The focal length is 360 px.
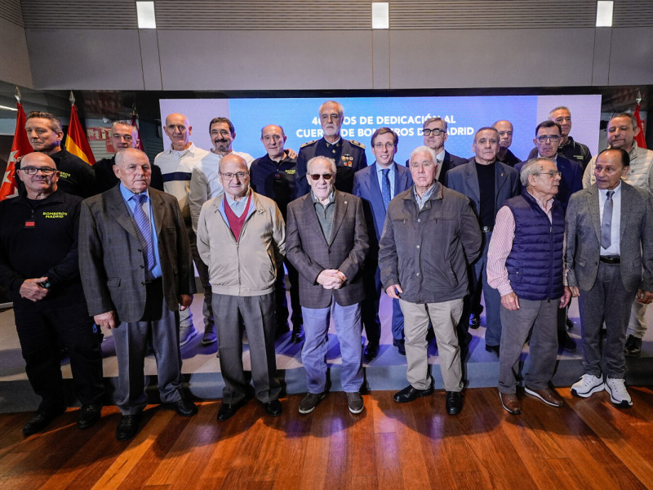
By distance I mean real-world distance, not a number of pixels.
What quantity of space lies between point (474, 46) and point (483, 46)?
0.38 ft

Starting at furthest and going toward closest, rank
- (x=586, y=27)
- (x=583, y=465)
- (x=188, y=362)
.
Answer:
(x=586, y=27), (x=188, y=362), (x=583, y=465)

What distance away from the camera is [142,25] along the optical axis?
14.8ft

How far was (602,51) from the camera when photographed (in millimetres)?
4688

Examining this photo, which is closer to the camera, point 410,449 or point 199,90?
point 410,449

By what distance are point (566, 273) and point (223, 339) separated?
2384 millimetres

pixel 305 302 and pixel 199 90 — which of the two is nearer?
pixel 305 302

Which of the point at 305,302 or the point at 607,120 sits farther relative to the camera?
the point at 607,120

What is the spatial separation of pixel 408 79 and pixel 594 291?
11.1 feet

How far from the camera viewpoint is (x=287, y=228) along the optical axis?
98.7 inches

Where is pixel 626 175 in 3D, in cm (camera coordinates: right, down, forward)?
(231, -53, 281)

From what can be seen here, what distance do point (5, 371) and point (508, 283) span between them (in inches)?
152

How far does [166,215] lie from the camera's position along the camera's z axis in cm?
242

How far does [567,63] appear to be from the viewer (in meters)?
4.70

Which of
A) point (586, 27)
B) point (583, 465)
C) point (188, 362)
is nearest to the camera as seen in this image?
point (583, 465)

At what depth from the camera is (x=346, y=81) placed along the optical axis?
15.3 ft

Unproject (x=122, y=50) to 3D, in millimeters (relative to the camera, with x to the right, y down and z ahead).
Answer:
(-2527, -2416, 4527)

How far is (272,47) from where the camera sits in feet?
15.1

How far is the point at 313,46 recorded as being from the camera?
462cm

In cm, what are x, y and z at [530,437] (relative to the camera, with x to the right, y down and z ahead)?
(126, 118, 225)

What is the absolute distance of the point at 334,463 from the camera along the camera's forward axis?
6.83ft

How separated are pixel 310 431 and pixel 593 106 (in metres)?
5.44

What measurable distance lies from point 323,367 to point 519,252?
1523 millimetres
